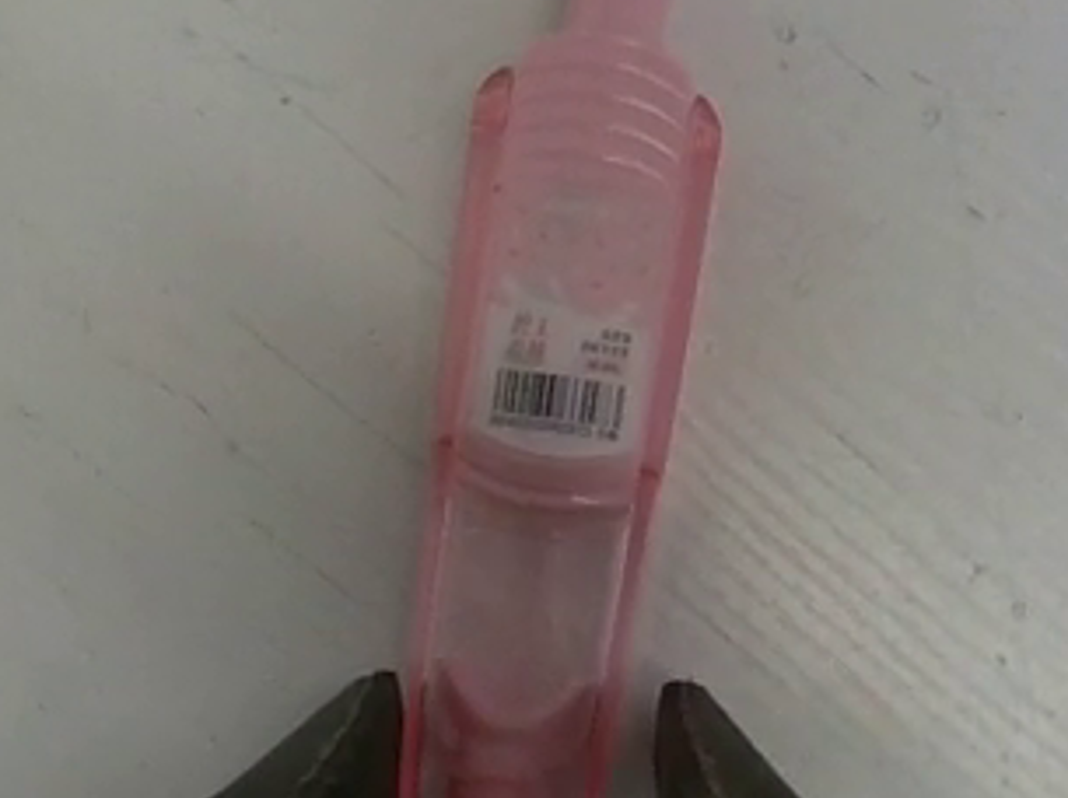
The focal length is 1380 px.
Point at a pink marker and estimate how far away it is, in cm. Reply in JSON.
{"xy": [590, 134], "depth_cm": 14.2}
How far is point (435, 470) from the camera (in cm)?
14.9
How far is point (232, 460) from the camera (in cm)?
15.1
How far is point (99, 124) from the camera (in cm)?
15.2
